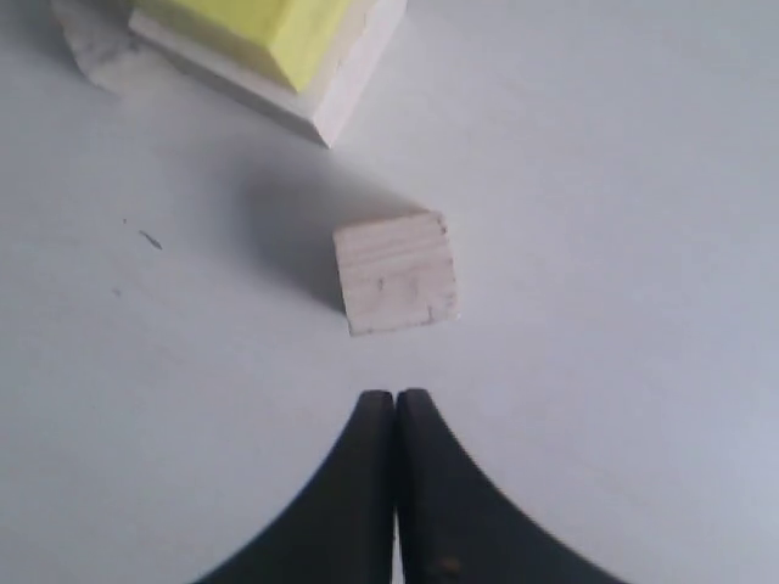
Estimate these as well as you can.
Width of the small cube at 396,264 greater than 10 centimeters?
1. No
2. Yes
1. No
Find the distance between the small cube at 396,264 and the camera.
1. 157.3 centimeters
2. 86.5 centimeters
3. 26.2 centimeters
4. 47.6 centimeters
3. 26.2 centimeters
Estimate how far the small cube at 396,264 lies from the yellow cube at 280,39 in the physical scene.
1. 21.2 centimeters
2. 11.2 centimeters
2. 11.2 centimeters
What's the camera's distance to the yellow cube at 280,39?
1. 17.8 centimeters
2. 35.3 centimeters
1. 17.8 centimeters
